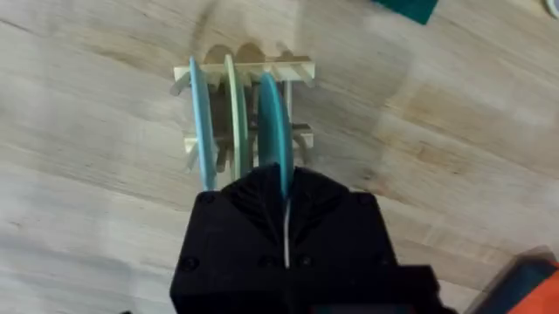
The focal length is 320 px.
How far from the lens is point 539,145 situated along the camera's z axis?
0.361 meters

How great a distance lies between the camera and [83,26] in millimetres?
275

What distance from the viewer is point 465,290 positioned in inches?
17.61

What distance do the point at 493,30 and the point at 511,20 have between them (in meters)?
0.018

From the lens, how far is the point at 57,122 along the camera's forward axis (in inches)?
12.06

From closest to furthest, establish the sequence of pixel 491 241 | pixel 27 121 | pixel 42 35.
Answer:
pixel 42 35, pixel 27 121, pixel 491 241

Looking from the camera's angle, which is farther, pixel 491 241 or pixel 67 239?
pixel 491 241

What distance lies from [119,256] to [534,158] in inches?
19.59

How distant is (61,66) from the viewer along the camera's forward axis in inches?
11.28

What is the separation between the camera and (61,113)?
303 mm

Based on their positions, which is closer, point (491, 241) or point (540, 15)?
point (540, 15)

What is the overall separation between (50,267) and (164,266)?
0.130 metres

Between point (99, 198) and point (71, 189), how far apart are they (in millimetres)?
28

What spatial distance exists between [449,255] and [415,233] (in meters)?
0.066

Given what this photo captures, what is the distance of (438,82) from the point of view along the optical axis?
0.322 m

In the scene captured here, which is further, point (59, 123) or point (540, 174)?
point (540, 174)

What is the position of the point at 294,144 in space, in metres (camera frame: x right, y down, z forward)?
(0.012, -0.008, 0.329)

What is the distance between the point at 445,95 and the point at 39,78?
1.280 ft

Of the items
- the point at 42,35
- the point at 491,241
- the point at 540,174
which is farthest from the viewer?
the point at 491,241

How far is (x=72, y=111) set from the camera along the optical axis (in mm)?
303

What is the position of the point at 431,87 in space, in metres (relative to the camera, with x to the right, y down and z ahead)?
(0.149, -0.066, 0.323)

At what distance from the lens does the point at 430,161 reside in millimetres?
358

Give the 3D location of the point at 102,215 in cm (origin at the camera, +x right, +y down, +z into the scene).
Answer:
(-19.9, 6.9, 35.1)
